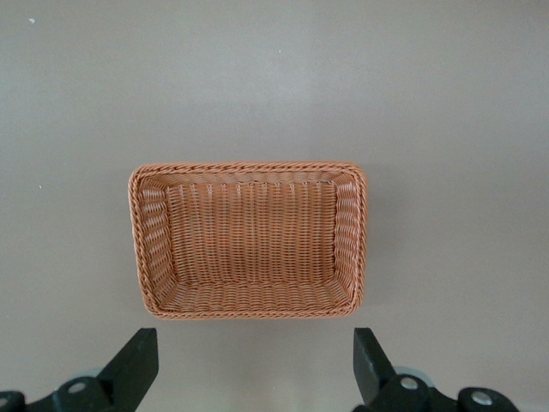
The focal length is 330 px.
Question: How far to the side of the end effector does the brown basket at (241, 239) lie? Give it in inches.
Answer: left: 1.9

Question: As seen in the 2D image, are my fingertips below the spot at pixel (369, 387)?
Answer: no

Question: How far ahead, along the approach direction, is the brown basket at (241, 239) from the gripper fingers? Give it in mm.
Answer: 386

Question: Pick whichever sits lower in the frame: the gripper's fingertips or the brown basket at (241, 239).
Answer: the gripper's fingertips

